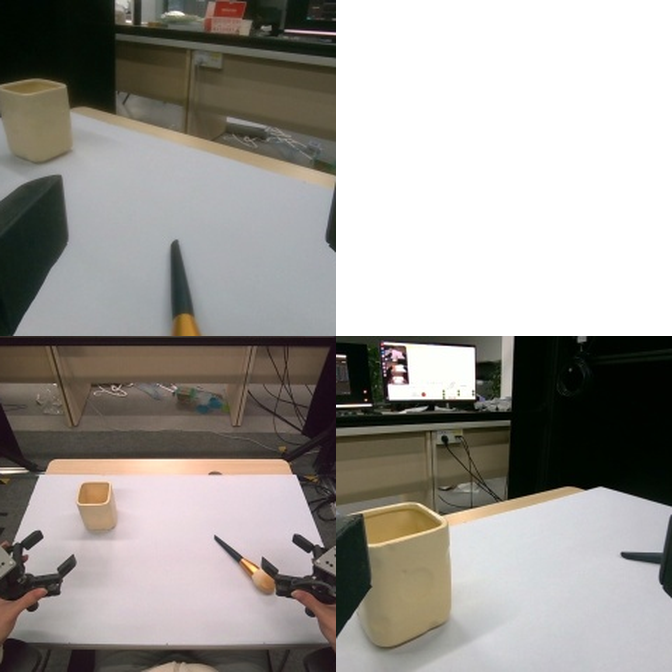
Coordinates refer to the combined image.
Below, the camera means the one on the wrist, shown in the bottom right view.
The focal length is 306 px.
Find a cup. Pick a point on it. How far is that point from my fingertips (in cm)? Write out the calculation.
Where the fingertips would meet: at (518, 520), depth ≈ 11.2 cm
Cup: at (404, 572), depth ≈ 24.5 cm
Forward = object depth - fingertip depth = 24.5 - 11.2 = 13.3 cm
Right of the fingertips ≈ -7.9 cm
Down from the fingertips ≈ 5.0 cm
Total distance = √(forward² + right² + down²) = √(13.3² + (-7.9)² + 5.0²) = 16.3 cm
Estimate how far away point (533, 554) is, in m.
0.438
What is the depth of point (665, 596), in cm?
34.7
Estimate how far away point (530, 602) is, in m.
0.335
